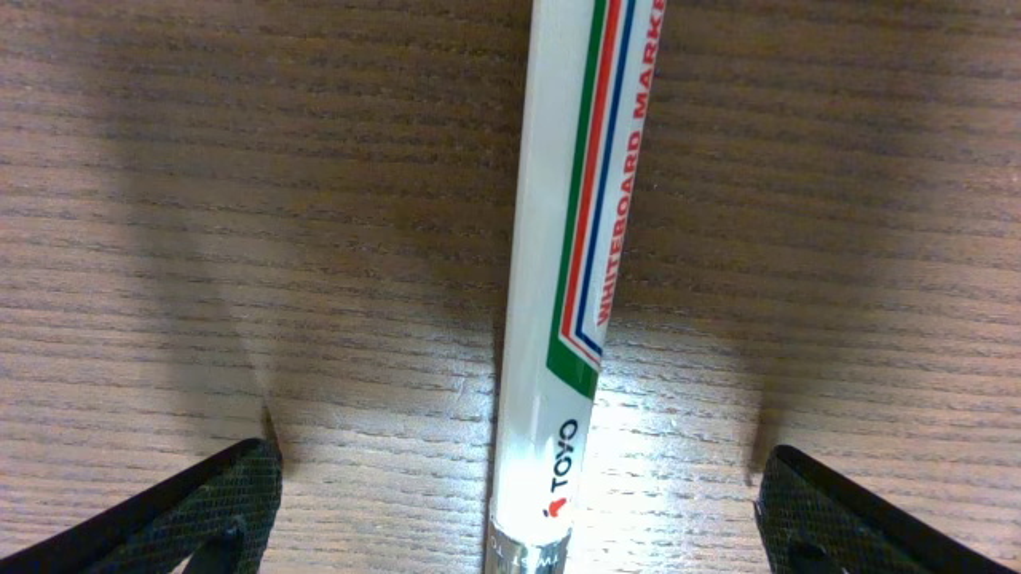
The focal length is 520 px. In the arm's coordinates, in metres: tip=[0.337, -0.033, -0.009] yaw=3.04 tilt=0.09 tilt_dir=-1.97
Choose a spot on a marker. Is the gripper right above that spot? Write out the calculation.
Marker: at (594, 47)
Going straight down, the gripper lands at: (508, 471)
Gap right in the image ≈ 0.008 m
Gap up in the image ≈ 0.070 m
Image right, in the arm's axes = (cos(yaw), sin(yaw)) = (cos(3.04), sin(3.04)) = (-0.995, 0.101)
Image up, in the arm's axes = (-sin(yaw), cos(yaw)) = (-0.101, -0.995)
Move = gap right × image right + gap up × image up = 0.008 × (-0.995, 0.101) + 0.070 × (-0.101, -0.995) = (-0.015, -0.069) m
Goal = tip + move = (0.337, -0.033) + (-0.015, -0.069) = (0.322, -0.102) m
Distance to move = √((-0.015)² + (-0.069)²) = 0.071 m
Lined up (within 0.02 m)? 0.071 ≥ 0.02, so no
